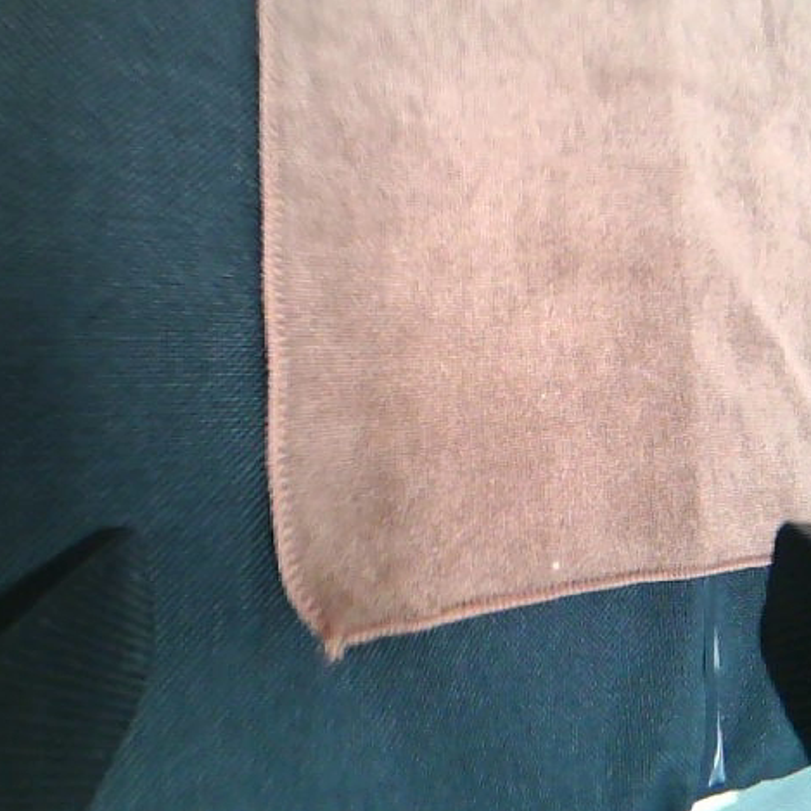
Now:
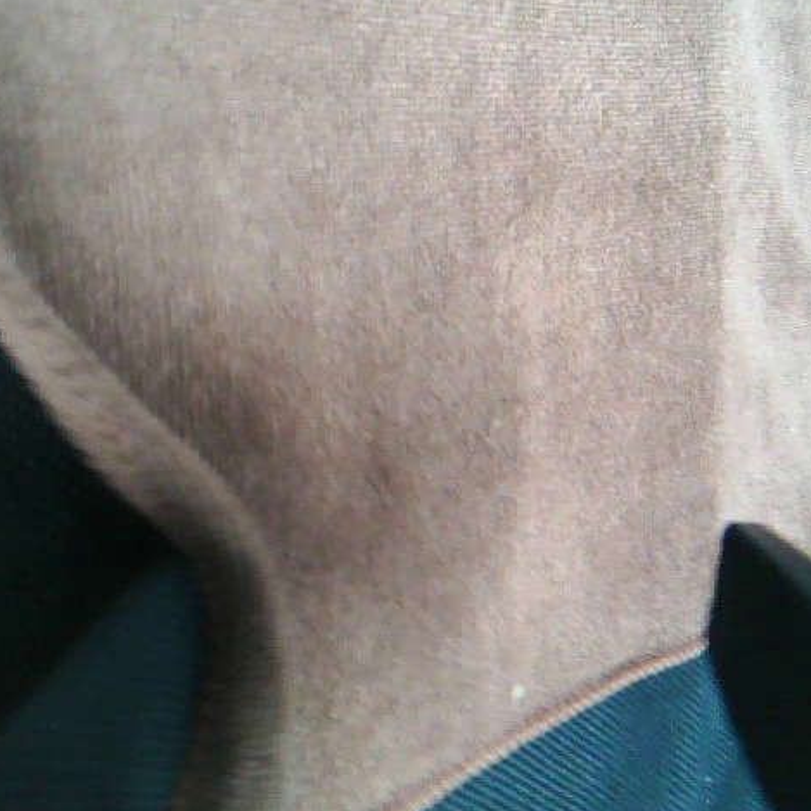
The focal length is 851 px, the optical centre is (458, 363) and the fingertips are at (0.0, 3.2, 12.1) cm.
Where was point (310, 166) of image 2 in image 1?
[439, 243]
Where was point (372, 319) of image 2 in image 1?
[466, 322]
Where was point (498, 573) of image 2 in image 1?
[541, 486]
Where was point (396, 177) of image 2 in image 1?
[484, 252]
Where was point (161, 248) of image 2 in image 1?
[366, 272]
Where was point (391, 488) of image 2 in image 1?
[470, 414]
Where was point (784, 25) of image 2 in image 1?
[741, 184]
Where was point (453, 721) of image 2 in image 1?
[511, 567]
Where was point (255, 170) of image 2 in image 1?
[411, 242]
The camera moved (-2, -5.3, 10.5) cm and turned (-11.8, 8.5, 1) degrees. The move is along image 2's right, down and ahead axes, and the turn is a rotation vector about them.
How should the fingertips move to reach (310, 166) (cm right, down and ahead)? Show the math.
In image 1: (439, 243)
Lens distortion: small
Without the rotation = (439, 243) rotated by (11.8, -8.5, -1) degrees = (303, 54)
Parallax in y = 54 - 166 = -112 px
Pixels from centre = 54 - 363 = -309 px
Depth = (focal length * move down - pixels from centre * move ahead) / parallax = (851 * (-5.3) - (-309) * 10.5) / (-112) = (-4510.3 - (-3244.5)) / (-112) = -1265.8 / (-112) = 11.3 cm
Right of the camera = (x - centre x) * depth / focal length = (310 - 458) * 11.3 / 851 = -2.0 cm
Down from the camera = (y - centre y) * depth / focal length = (166 - 363) * 11.3 / 851 = -2.6 cm
From the fingertips = (right, down, depth) - fingertips = (-2.0, -2.6, 11.3) - (0.0, 3.2, 12.1) = (-2.0, -5.8, -0.8) cm
Would closing now pinch that exact spot? no
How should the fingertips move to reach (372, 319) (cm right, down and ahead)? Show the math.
In image 1: (466, 322)
Lens distortion: small
Without the rotation = (466, 322) rotated by (11.8, -8.5, -1) degrees = (334, 141)
Parallax in y = 141 - 319 = -178 px
Pixels from centre = 141 - 363 = -222 px
Depth = (focal length * move down - pixels from centre * move ahead) / parallax = (851 * (-5.3) - (-222) * 10.5) / (-178) = (-4510.3 - (-2331)) / (-178) = -2179.3 / (-178) = 12.2 cm
Right of the camera = (x - centre x) * depth / focal length = (372 - 458) * 12.2 / 851 = -1.2 cm
Down from the camera = (y - centre y) * depth / focal length = (319 - 363) * 12.2 / 851 = -0.6 cm
From the fingertips = (right, down, depth) - fingertips = (-1.2, -0.6, 12.2) - (0.0, 3.2, 12.1) = (-1.2, -3.8, 0.1) cm
Would closing now pinch that exact spot? no
